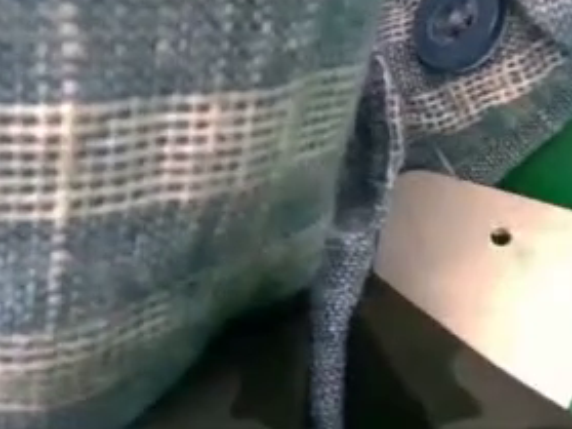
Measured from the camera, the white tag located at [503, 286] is 0.11 m away.
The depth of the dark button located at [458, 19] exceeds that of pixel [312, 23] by 0.04 m.
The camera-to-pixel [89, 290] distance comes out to 0.06 m.
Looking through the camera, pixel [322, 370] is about 0.09 m away.
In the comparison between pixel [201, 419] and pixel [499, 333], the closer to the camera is pixel [201, 419].
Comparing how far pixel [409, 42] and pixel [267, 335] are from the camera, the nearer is pixel [267, 335].
